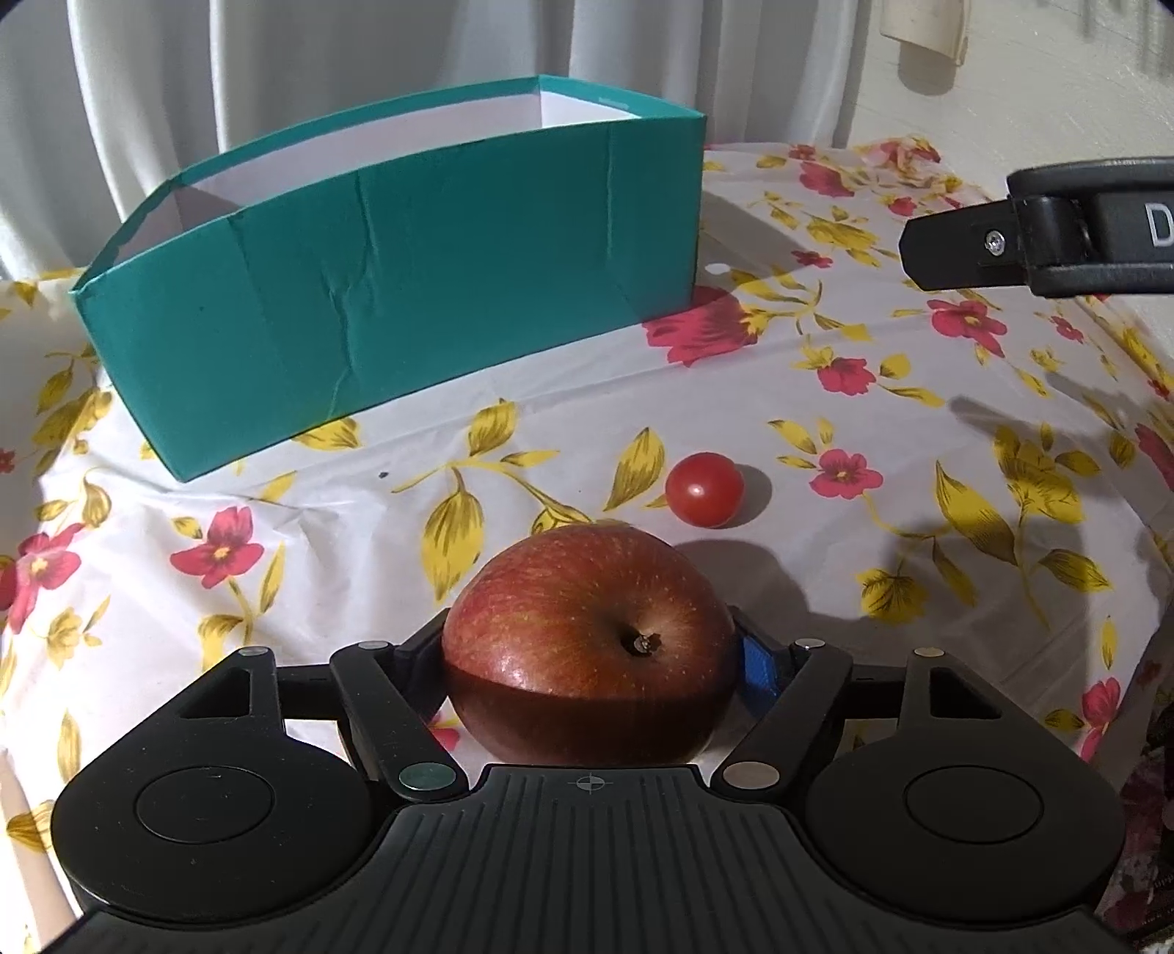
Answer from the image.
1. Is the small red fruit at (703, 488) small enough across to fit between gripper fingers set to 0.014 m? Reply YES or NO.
NO
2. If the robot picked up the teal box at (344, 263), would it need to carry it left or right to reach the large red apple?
Right
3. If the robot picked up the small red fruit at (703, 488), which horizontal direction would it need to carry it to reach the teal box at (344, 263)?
Left
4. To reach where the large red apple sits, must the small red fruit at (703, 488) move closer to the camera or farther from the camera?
Closer
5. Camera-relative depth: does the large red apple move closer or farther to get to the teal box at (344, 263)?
Farther
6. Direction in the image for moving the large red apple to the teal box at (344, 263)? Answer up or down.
Up
